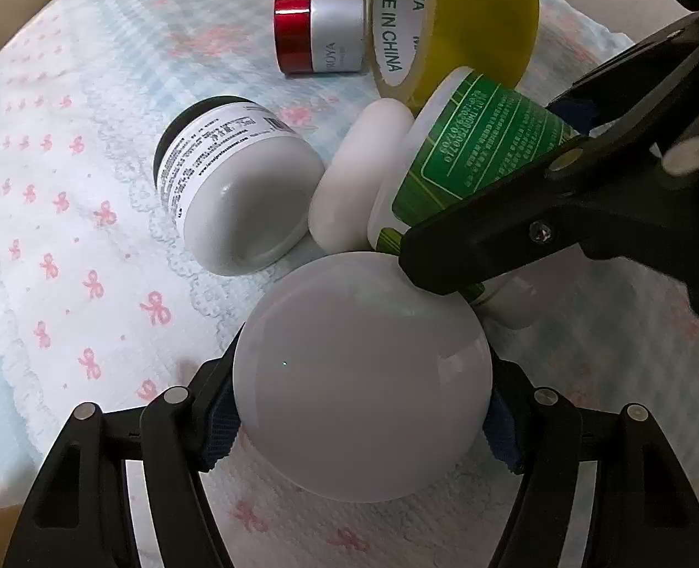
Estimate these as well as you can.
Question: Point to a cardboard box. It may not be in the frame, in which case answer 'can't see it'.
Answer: can't see it

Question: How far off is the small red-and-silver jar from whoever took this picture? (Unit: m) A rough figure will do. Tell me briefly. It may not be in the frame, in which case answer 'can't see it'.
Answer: Roughly 0.13 metres from the viewpoint.

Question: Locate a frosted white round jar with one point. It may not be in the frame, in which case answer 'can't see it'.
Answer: 362,379

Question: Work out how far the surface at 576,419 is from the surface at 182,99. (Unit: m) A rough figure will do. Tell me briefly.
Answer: ~0.22 metres

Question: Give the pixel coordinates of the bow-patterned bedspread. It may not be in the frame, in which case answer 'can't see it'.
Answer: 85,234

